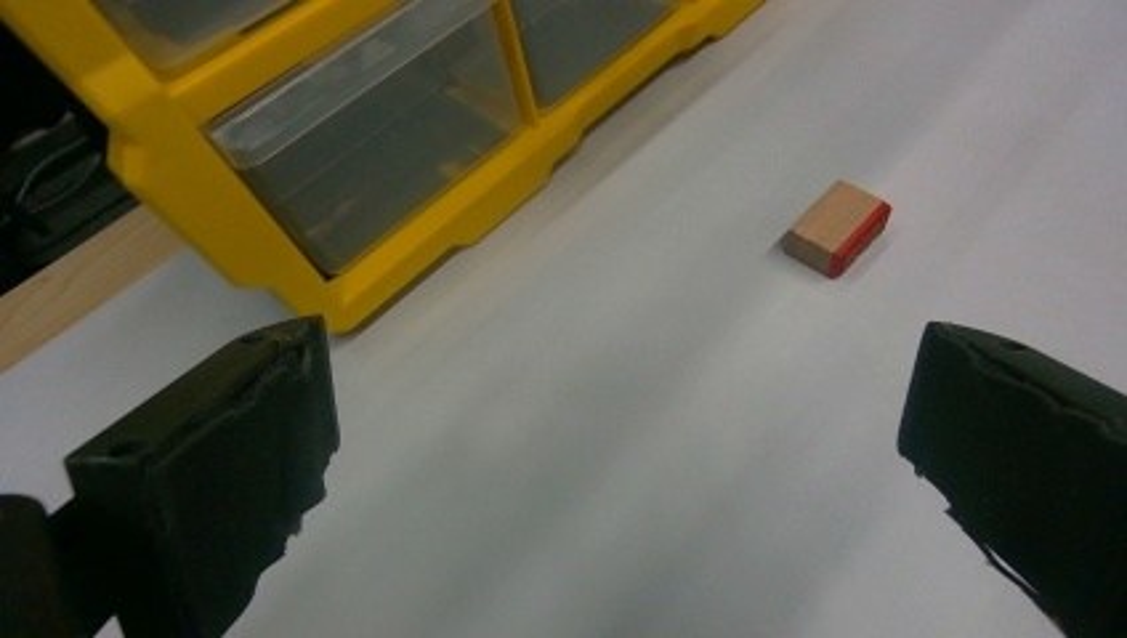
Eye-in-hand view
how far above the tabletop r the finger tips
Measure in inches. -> about 4.0 inches
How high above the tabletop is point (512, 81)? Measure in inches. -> about 2.0 inches
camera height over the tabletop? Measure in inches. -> about 7.9 inches
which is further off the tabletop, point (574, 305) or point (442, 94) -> point (442, 94)
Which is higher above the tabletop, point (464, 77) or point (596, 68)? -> point (464, 77)
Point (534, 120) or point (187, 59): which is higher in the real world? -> point (187, 59)
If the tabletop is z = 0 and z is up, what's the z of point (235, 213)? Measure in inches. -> about 3.3 inches
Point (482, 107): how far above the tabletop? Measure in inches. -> about 2.0 inches
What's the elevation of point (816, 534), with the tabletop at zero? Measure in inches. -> about 0.0 inches
